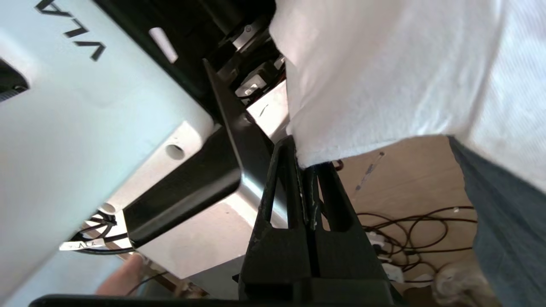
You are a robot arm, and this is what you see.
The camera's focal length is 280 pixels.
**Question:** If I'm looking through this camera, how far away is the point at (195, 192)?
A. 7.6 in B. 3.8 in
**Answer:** A

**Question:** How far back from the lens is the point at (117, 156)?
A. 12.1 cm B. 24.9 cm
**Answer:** A

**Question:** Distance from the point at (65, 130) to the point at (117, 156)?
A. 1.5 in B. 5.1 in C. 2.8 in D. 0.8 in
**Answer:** D

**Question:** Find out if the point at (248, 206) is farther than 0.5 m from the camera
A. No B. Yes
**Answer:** A

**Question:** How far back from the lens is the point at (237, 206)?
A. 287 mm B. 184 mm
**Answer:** B

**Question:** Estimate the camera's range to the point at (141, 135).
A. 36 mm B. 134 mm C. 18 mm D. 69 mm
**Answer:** B

